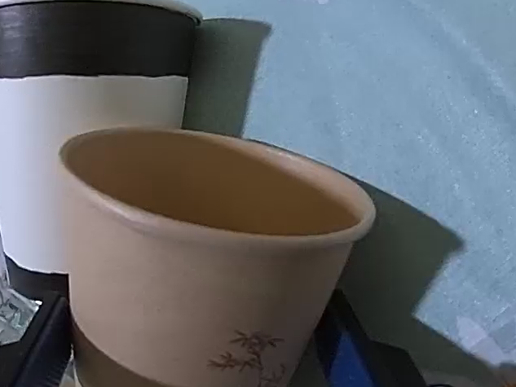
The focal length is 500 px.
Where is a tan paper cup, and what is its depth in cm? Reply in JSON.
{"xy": [206, 251], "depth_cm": 8.0}
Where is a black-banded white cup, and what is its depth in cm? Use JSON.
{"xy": [66, 63], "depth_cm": 12.7}
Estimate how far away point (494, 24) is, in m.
0.10
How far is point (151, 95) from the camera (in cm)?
14.0
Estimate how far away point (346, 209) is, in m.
0.11
